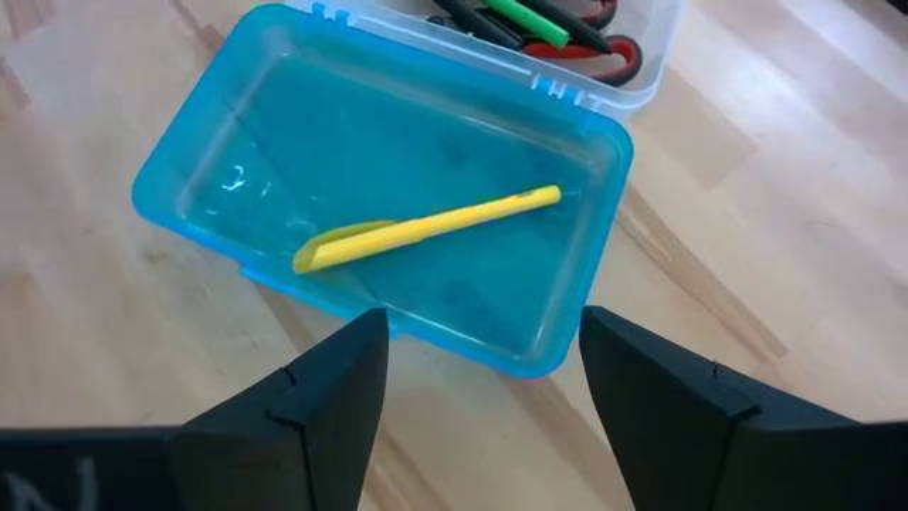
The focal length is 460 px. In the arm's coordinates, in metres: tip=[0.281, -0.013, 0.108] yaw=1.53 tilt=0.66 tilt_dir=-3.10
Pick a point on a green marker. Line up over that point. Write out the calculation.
Green marker: at (532, 22)
Going straight down, the gripper lands at: (490, 366)
Gap right in the picture ≈ 0.027 m
Gap up in the picture ≈ 0.188 m
Picture right, in the arm's axes = (cos(yaw), sin(yaw)) = (cos(1.53), sin(1.53)) = (0.041, 0.999)
Picture up, in the arm's axes = (-sin(yaw), cos(yaw)) = (-0.999, 0.041)
Move = gap right × picture right + gap up × picture up = 0.027 × (0.041, 0.999) + 0.188 × (-0.999, 0.041) = (-0.187, 0.035) m
New position = tip + move = (0.281, -0.013) + (-0.187, 0.035) = (0.094, 0.022) m
Distance to move = √((-0.187)² + 0.035²) = 0.190 m
Lined up before moving (within 0.02 m)? 0.190 ≥ 0.02, so no
